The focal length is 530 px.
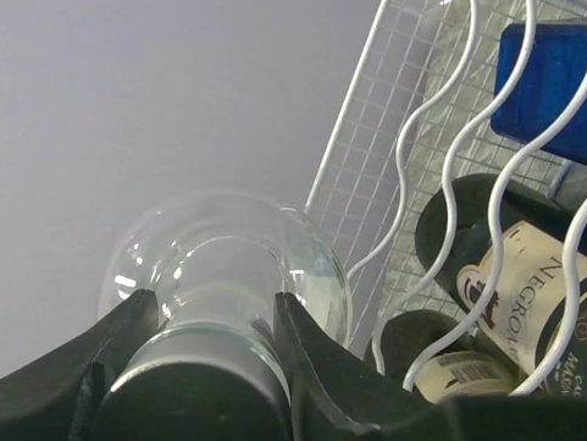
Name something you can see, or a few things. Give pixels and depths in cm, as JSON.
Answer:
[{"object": "dark cap", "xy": [188, 440], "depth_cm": 7.9}]

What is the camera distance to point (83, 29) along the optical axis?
0.47m

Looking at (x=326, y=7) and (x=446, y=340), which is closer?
(x=446, y=340)

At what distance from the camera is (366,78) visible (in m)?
0.56

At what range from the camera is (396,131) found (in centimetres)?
57.4

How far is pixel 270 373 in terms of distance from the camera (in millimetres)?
94

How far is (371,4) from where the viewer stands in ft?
1.87

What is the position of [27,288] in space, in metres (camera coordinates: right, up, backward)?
(-0.237, -0.061, -0.446)

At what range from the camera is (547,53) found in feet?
0.86

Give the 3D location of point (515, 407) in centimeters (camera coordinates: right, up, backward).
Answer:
(1.4, -1.2, -3.5)

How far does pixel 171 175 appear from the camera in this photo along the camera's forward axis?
0.49 metres

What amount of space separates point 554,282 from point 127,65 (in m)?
0.40

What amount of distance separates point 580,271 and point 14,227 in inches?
16.64

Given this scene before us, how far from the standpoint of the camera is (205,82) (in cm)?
50.6

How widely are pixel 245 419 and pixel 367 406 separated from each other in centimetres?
2.0

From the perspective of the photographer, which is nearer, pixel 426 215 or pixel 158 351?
pixel 158 351

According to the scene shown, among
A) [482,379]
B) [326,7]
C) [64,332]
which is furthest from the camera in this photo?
[326,7]

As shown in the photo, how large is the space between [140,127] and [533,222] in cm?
34.9
